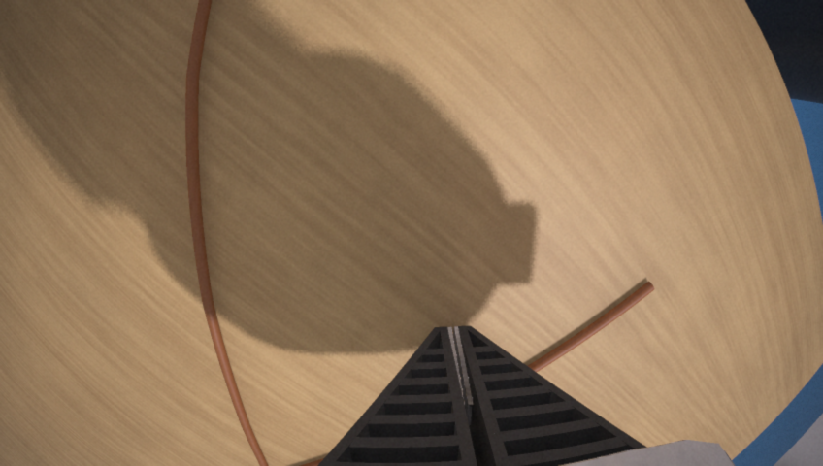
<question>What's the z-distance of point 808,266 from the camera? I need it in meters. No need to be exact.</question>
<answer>0.10</answer>
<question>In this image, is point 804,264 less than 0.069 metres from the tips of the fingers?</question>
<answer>no</answer>
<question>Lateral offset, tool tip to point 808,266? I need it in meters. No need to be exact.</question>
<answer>right 0.16</answer>
